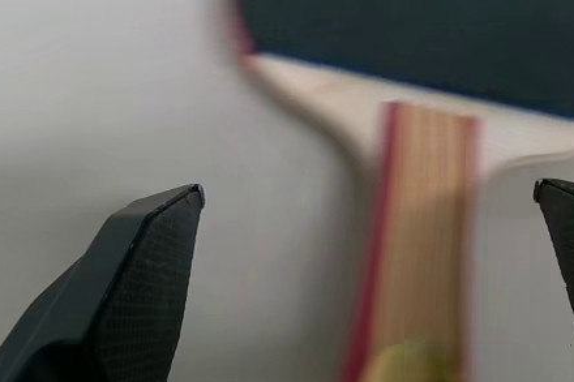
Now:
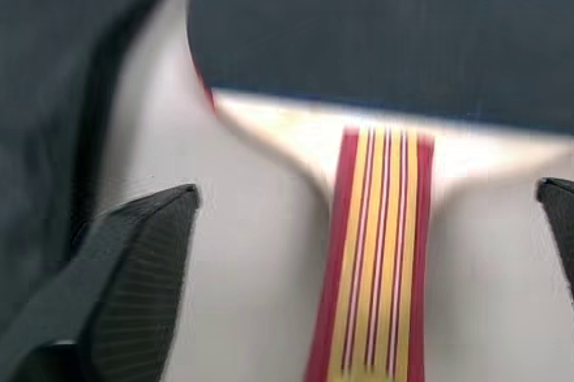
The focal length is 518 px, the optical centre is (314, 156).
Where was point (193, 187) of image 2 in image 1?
on the gripper
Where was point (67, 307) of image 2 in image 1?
on the gripper
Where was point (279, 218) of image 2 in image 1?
out of view
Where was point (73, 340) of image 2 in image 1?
on the gripper
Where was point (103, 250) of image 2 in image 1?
on the gripper
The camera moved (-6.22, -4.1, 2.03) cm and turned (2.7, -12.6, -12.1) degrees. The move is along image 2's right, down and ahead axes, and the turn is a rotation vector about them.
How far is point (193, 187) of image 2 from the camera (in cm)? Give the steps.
In image 1: it moves with the camera, so can't triangulate
Depth by eye ~ 10.3 cm
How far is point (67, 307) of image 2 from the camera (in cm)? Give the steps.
In image 1: it moves with the camera, so can't triangulate
Depth by eye ~ 6.2 cm
